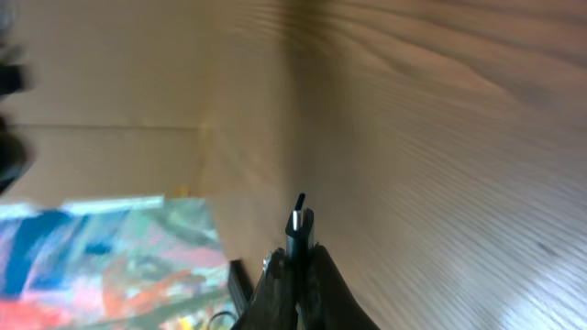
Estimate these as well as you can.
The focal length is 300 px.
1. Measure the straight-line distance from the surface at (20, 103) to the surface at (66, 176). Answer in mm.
186
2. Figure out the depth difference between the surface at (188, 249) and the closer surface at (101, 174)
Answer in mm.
217
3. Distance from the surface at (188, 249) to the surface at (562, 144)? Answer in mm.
986
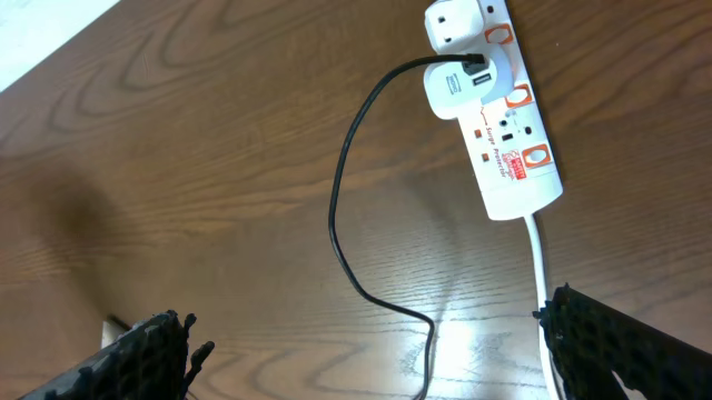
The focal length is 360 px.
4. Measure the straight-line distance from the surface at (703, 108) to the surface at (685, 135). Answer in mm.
22
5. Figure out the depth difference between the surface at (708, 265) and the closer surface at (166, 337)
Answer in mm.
201
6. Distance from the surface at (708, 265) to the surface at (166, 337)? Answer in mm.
389
